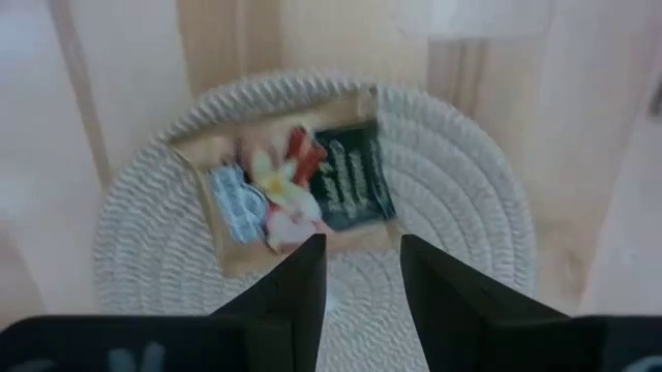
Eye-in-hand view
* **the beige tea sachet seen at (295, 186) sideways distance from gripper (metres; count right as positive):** -0.024
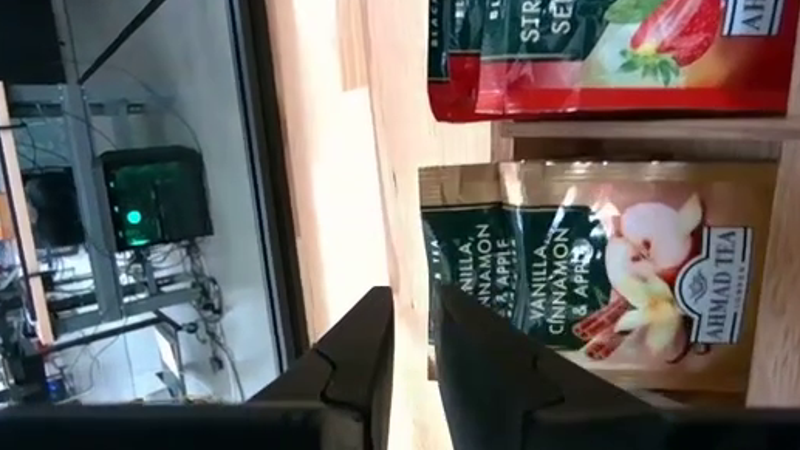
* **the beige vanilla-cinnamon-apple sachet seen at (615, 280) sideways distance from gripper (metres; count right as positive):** 0.052
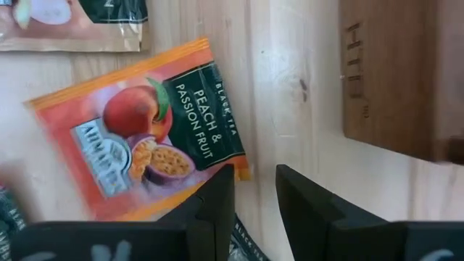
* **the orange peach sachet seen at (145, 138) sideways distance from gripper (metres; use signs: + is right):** -0.049
